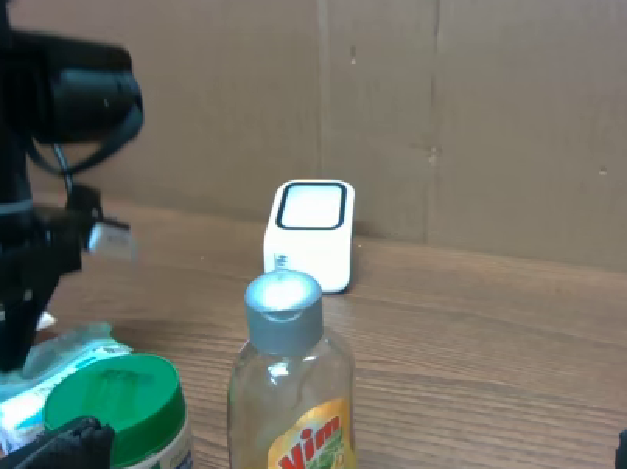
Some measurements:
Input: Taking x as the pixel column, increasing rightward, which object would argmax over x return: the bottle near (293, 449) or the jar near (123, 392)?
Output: The bottle.
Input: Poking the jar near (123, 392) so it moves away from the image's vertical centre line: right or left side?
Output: Right.
